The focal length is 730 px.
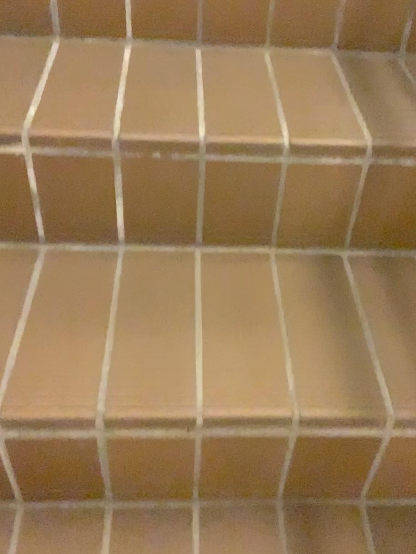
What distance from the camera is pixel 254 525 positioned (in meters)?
0.89

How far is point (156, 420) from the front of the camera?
2.54ft

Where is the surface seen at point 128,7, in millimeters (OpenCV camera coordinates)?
(-115, -392, 1049)

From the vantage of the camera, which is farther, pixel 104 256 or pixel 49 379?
pixel 104 256

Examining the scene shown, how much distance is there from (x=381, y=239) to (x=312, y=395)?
31 cm

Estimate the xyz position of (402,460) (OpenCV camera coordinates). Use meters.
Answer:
(0.23, 0.22, 0.84)

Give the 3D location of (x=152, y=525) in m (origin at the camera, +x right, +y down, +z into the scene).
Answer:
(-0.07, 0.30, 0.88)

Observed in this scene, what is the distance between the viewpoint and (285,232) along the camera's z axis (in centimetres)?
100

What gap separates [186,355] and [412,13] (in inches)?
24.7

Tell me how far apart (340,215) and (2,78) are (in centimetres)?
49

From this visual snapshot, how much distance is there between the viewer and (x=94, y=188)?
0.92 m

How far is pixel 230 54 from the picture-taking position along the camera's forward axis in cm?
108

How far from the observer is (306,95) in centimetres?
99

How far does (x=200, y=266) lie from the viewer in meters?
0.98

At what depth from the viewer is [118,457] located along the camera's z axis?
82cm

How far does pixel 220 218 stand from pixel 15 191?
26 cm

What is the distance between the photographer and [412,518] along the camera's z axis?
35.3 inches

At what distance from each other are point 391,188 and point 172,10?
419 mm

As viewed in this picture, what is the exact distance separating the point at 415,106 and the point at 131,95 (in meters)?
0.39
